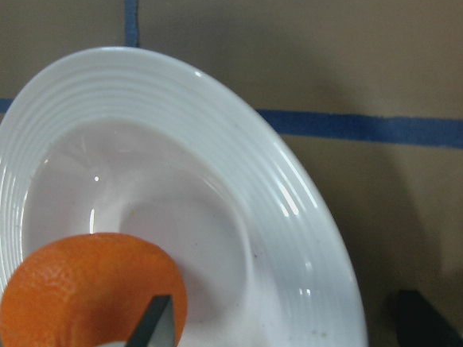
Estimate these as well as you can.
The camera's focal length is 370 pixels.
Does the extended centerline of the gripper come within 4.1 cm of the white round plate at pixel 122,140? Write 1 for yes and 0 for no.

0

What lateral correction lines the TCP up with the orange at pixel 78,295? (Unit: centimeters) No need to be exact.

8 cm left

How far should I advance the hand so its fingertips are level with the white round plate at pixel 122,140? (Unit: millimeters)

17 mm

